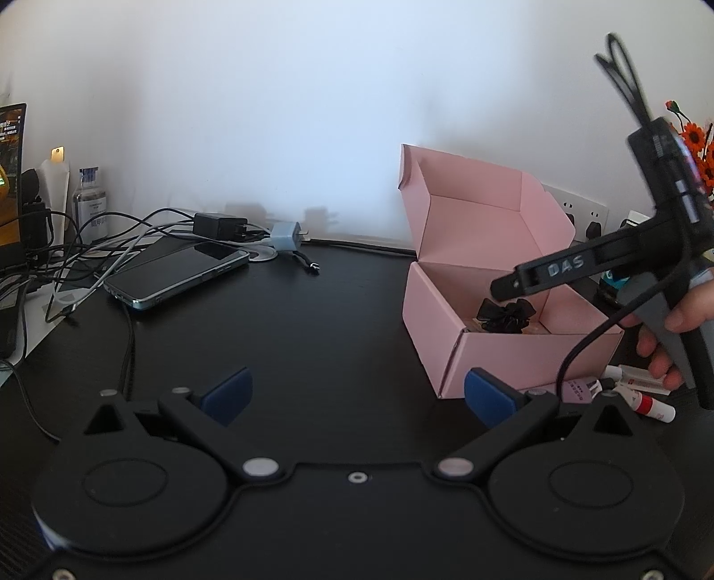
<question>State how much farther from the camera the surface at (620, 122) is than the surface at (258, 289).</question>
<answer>5.6 inches</answer>
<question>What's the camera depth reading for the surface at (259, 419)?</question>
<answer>7.1 inches</answer>
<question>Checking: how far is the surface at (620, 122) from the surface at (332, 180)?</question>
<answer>24.8 inches</answer>
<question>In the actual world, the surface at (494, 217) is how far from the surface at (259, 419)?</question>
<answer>13.0 inches</answer>
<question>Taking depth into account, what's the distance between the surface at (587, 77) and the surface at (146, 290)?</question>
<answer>31.3 inches</answer>
